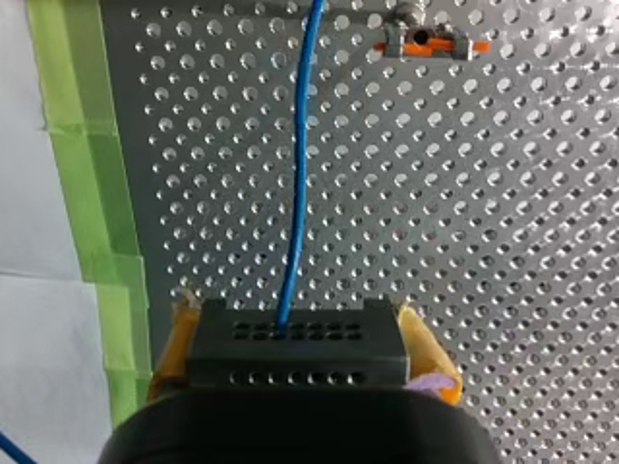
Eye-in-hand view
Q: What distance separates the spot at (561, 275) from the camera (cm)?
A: 41.6 centimetres
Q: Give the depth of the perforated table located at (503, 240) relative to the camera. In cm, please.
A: 40.7 centimetres
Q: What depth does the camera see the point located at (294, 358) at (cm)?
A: 11.3 centimetres
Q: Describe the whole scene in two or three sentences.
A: A metal surface full of holes fills most of the view, with green tape and a white sheet along the left side. A blue cable runs down from the top towards a dark gripper at the bottom, which has orange-yellow material on both sides. A small grey and orange fitting sits near the top.
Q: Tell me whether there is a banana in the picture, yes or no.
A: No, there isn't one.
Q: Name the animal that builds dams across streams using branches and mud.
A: The beaver builds dams across streams.
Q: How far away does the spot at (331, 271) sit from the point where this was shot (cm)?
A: 43.0 centimetres
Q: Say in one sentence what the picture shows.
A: A dark gripper is seen over a perforated metal surface, with a blue cable running down to it and green tape along the left.
